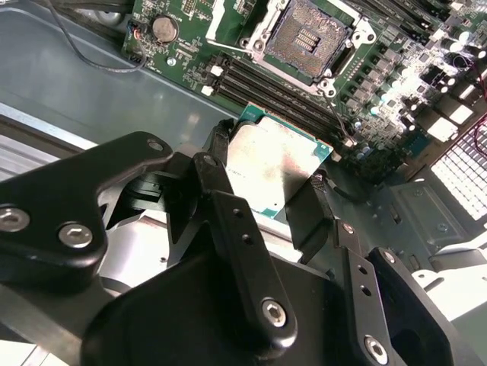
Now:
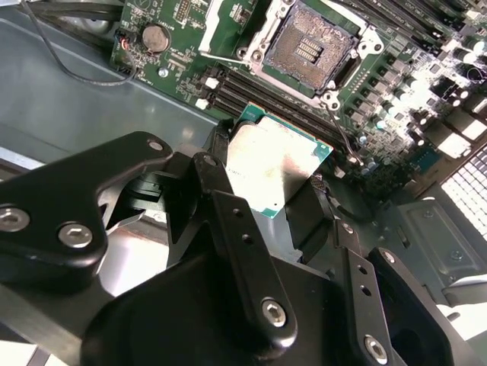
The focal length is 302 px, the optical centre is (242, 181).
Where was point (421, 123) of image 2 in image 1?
[412, 109]
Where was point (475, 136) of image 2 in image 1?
[462, 121]
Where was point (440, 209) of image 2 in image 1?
[429, 188]
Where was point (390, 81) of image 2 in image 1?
[383, 69]
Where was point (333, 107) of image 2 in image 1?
[330, 94]
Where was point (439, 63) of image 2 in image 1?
[428, 52]
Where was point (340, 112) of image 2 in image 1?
[336, 99]
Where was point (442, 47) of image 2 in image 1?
[430, 37]
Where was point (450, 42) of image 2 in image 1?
[437, 32]
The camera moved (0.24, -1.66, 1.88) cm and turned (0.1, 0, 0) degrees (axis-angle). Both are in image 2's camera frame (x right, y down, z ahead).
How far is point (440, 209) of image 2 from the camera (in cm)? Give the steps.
Match in image 1: (429, 188)
Lens distortion: small
Corrected for the turn = (429, 188) rotated by (-0.1, 0, 0) degrees = (429, 189)
Parallax in y = 189 - 209 = -20 px
Pixels from centre = 189 - 181 = 8 px
Depth = (focal length * move down - pixels from centre * move ahead) / parallax = (302 * (-1.66) - 8 * 1.88) / (-20) = (-501.32 - 15.04) / (-20) = -516.36 / (-20) = 25.8 cm
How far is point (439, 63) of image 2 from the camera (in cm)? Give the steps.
Match in image 1: (428, 52)
Lens distortion: small
Corrected for the turn = (428, 52) rotated by (-0.1, 0, 0) degrees = (428, 53)
Parallax in x = 428 - 439 = -11 px
Pixels from centre = 428 - 242 = 186 px
Depth = (focal length * move right - pixels from centre * move ahead) / parallax = (302 * 0.24 - 186 * 1.88) / (-11) = (72.48 - 349.68) / (-11) = -277.2 / (-11) = 25.2 cm
